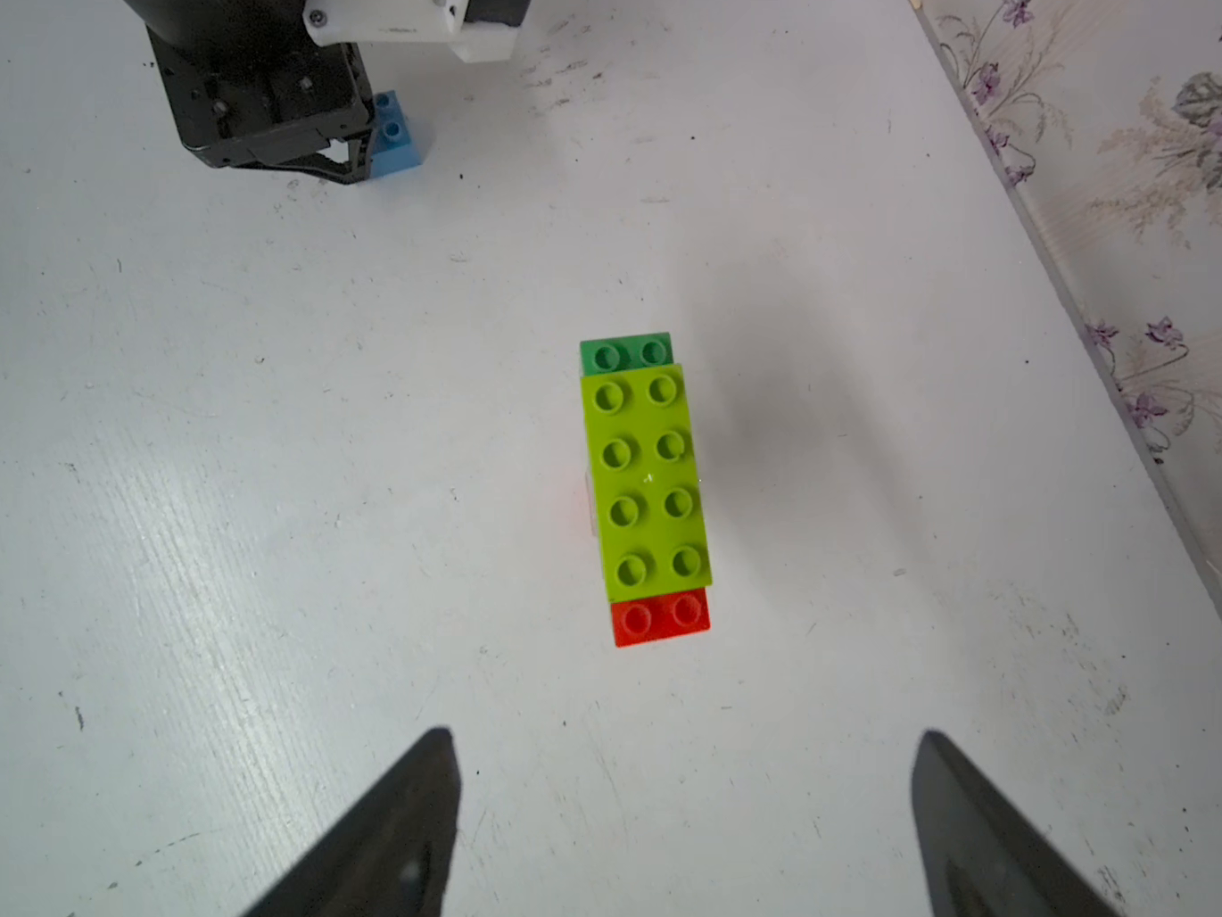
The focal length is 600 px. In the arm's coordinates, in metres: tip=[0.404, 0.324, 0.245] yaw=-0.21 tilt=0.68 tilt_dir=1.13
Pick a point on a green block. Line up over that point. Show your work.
Green block: pixel (656, 560)
Going straight down, the gripper lands at: (594, 618)
Offset right in the picture ≈ 0.009 m
Offset up in the picture ≈ 0.030 m
Picture right, in the arm's axes = (cos(yaw), sin(yaw)) = (cos(-0.21), sin(-0.21)) = (0.978, -0.208)
Picture up, in the arm's axes = (-sin(yaw), cos(yaw)) = (0.208, 0.978)
Move = offset right × picture right + offset up × picture up = 0.009 × (0.978, -0.208) + 0.030 × (0.208, 0.978) = (0.015, 0.027) m
New position = tip + move = (0.404, 0.324) + (0.015, 0.027) = (0.419, 0.351) m
Length of the move = √(0.015² + 0.027²) = 0.031 m
Already lined up (within 0.02 m)? 0.031 ≥ 0.02, so no
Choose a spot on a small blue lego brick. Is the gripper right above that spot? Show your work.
Small blue lego brick: pixel (394, 155)
Going straight down, the gripper lands at: (594, 618)
Offset right in the picture ≈ -0.117 m
Offset up in the picture ≈ 0.228 m
Picture right, in the arm's axes = (cos(yaw), sin(yaw)) = (cos(-0.21), sin(-0.21)) = (0.978, -0.208)
Picture up, in the arm's axes = (-sin(yaw), cos(yaw)) = (0.208, 0.978)
Move = offset right × picture right + offset up × picture up = -0.117 × (0.978, -0.208) + 0.228 × (0.208, 0.978) = (-0.067, 0.247) m
New position = tip + move = (0.404, 0.324) + (-0.067, 0.247) = (0.337, 0.571) m
Length of the move = √((-0.067)² + 0.247²) = 0.256 m
Lined up (within 0.02 m)? 0.256 ≥ 0.02, so no
